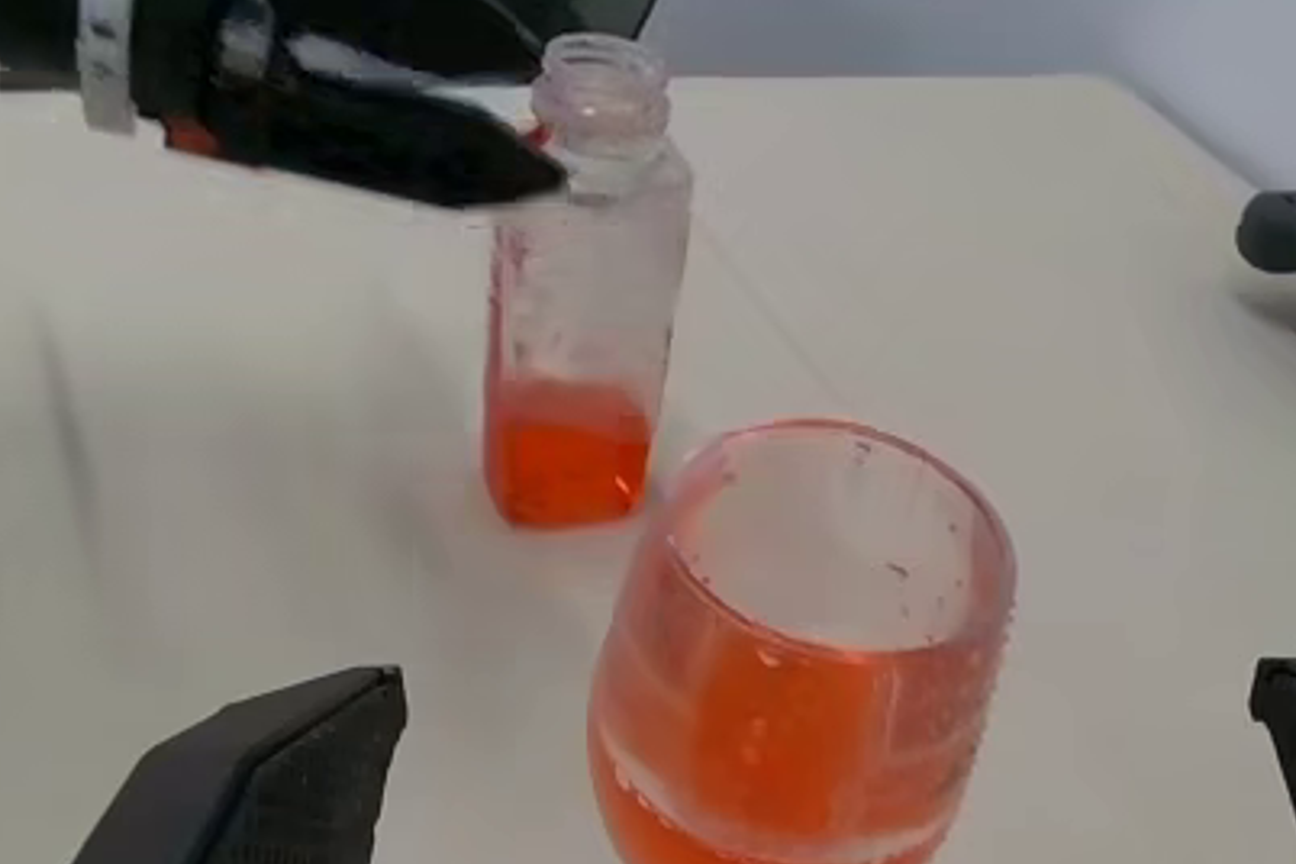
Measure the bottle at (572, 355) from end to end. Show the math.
True size ≈ 15.8 cm
Opposite edges: (544, 526), (625, 40)
Apparent size = √((625 - 544)² + (526 - 40)²) = 493 px
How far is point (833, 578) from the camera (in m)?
0.220
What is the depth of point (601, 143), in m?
0.347
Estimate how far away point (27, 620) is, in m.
0.374
